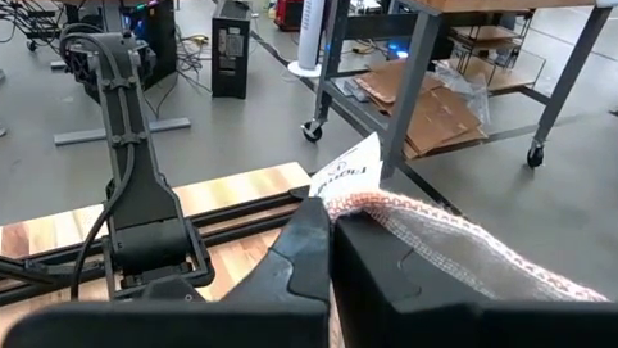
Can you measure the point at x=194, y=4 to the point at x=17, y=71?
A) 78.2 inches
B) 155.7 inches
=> A) 78.2 inches
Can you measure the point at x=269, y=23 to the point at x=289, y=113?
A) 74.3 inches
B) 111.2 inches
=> A) 74.3 inches
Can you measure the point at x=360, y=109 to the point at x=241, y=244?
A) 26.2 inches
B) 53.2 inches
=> B) 53.2 inches
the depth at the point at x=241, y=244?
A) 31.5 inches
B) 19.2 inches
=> A) 31.5 inches
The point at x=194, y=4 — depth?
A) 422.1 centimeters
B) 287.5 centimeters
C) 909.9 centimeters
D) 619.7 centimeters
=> A) 422.1 centimeters
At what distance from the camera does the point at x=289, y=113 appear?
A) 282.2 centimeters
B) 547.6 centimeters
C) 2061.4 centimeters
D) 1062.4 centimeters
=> A) 282.2 centimeters
